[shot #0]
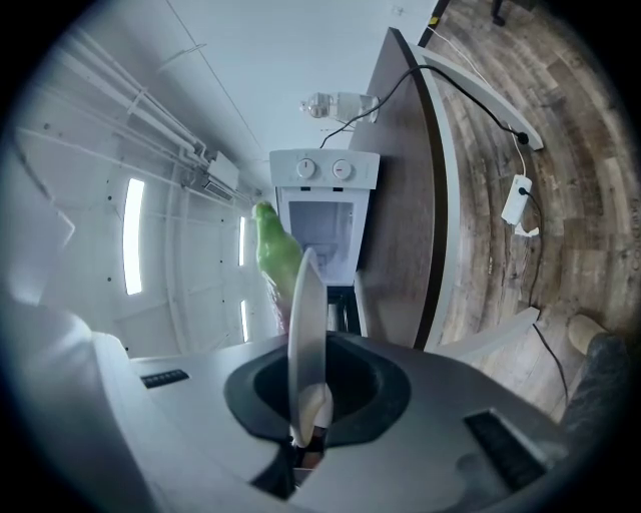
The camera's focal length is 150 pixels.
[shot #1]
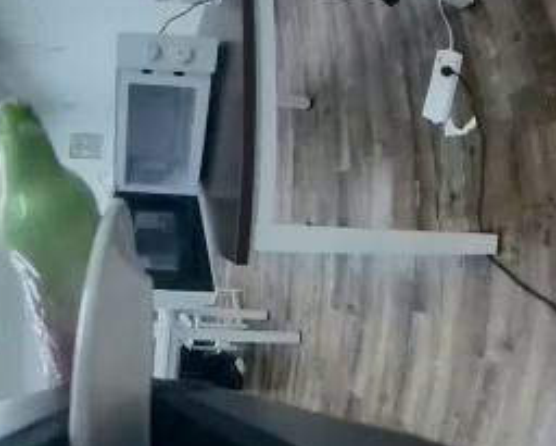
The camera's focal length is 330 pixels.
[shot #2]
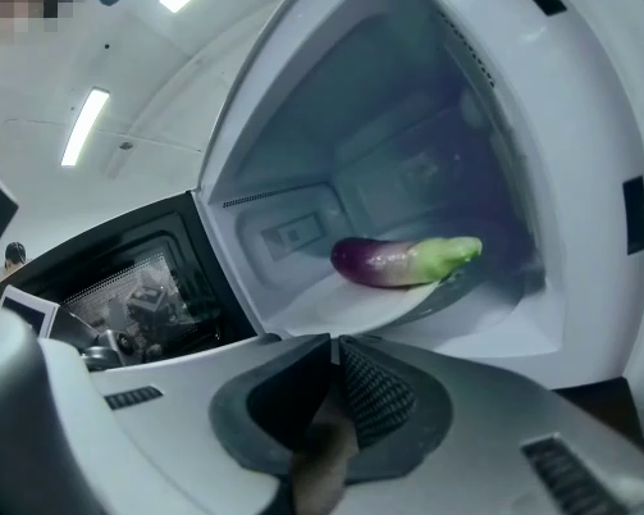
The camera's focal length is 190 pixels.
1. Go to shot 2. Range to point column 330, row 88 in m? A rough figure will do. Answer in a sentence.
Point column 330, row 88 is at a depth of 0.1 meters.
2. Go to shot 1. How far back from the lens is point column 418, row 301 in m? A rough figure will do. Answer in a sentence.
Measured from the camera, point column 418, row 301 is 1.2 meters away.
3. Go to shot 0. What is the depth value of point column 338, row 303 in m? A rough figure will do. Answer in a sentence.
Seen from the camera, point column 338, row 303 lies at a depth of 0.5 meters.
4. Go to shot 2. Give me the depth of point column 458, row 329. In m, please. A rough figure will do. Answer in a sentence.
In camera coordinates, point column 458, row 329 has a depth of 0.1 meters.
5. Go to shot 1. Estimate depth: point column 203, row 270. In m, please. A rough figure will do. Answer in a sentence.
The distance between the lens and point column 203, row 270 is 0.7 meters.
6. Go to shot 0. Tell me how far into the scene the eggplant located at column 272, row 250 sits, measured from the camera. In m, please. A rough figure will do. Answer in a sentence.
Measured from the camera, the eggplant located at column 272, row 250 is 0.1 meters away.
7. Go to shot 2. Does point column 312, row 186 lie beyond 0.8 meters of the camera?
No.
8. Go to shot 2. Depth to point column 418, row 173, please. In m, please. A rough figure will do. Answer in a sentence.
The camera sees point column 418, row 173 at a depth of 0.3 meters.
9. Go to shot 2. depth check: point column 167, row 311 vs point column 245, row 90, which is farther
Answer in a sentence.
Comparing point column 245, row 90 and point column 167, row 311, the more distant object is point column 167, row 311.
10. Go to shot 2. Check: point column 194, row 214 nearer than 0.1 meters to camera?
No.
